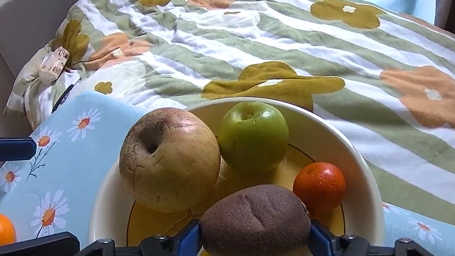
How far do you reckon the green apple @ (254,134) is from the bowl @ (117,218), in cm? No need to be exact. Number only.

12

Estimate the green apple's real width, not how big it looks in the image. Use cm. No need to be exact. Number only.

5

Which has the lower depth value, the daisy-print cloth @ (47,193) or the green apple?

green apple

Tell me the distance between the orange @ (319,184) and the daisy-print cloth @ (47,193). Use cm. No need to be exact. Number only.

28

